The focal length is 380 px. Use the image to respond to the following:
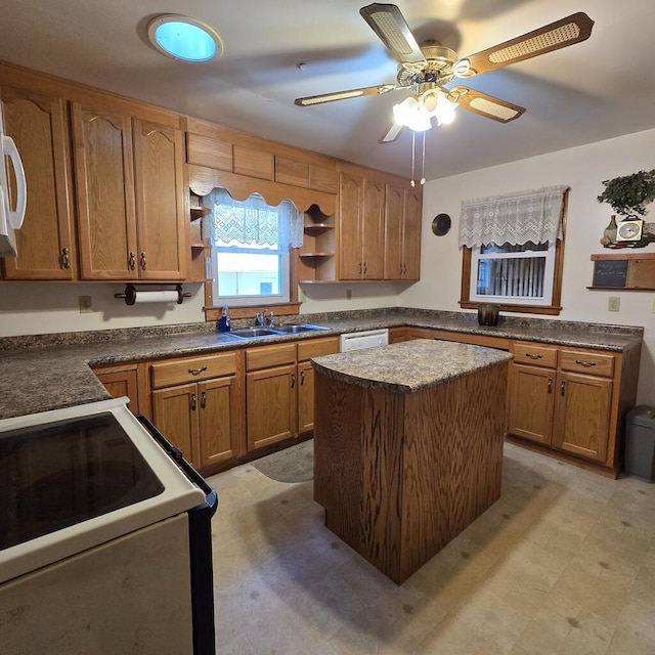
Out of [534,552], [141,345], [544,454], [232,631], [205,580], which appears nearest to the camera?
[205,580]

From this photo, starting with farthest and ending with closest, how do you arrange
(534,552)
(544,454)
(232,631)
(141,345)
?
(544,454) → (141,345) → (534,552) → (232,631)

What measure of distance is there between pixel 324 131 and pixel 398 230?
1556mm

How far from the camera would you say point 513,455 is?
9.50 ft

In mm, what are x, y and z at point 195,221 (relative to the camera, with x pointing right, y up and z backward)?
(-1012, 815, -2914)

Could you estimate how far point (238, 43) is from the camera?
67.7 inches

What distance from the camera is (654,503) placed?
2293 mm

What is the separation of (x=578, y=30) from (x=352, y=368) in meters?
1.46

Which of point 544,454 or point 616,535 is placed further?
point 544,454

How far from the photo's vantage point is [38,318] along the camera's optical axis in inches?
91.7

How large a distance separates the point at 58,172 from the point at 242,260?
4.72 ft

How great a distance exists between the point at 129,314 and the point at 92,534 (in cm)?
224

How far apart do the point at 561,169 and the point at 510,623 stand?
10.8 ft

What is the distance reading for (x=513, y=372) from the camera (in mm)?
3033

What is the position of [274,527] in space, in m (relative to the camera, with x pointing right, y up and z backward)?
(-0.29, -1.09, -2.06)

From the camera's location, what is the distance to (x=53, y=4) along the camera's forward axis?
1469 mm

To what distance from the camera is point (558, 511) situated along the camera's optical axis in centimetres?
221

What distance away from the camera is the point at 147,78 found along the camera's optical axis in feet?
6.63

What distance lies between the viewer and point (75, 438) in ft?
3.49

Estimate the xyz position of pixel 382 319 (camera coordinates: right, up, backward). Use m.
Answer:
(0.59, 0.08, -4.11)

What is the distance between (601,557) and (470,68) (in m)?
2.33

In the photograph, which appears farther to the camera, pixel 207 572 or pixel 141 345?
pixel 141 345
